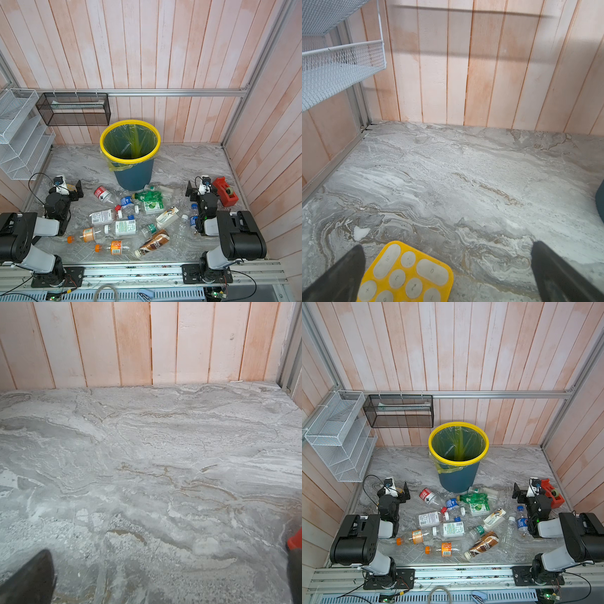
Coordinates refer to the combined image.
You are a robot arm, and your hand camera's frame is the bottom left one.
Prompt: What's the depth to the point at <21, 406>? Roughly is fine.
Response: The point at <21, 406> sits about 41 cm away.

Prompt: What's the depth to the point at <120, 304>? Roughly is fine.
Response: The point at <120, 304> sits about 41 cm away.

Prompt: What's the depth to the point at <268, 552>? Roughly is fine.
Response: The point at <268, 552> sits about 21 cm away.

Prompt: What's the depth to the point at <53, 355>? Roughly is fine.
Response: The point at <53, 355> sits about 46 cm away.

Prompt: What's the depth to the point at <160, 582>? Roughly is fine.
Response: The point at <160, 582> sits about 20 cm away.

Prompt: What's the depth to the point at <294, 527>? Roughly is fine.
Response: The point at <294, 527> sits about 22 cm away.

